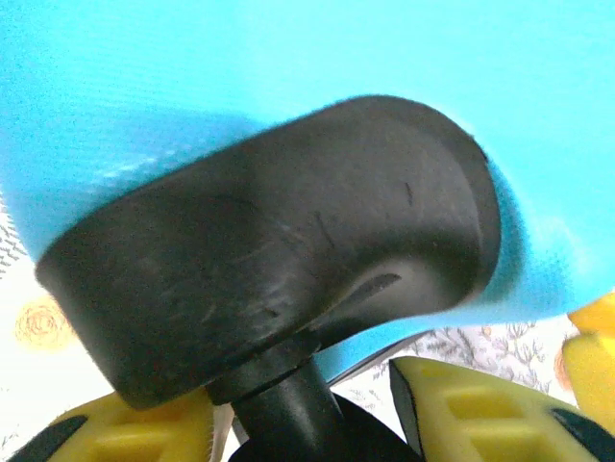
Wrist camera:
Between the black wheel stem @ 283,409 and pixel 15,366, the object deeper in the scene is pixel 15,366.
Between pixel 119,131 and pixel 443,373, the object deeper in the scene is pixel 443,373.
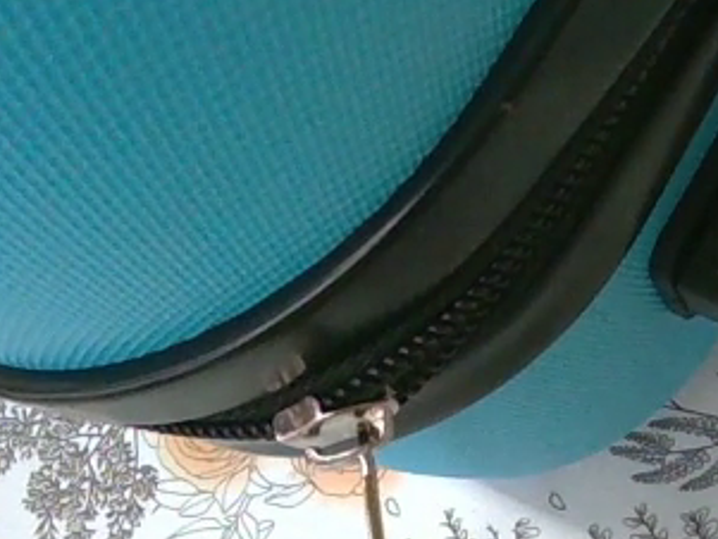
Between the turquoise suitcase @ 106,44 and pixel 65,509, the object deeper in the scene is pixel 65,509.
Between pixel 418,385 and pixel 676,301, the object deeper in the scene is pixel 676,301.
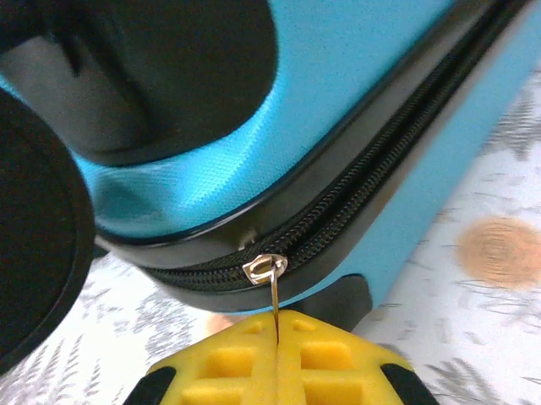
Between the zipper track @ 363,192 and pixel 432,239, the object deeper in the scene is pixel 432,239.
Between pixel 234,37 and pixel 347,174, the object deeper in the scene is pixel 347,174.
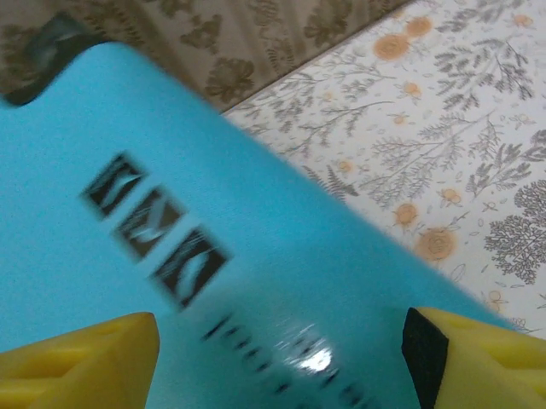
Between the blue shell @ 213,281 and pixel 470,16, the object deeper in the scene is pixel 470,16.
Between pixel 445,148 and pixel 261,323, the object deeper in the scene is pixel 445,148.
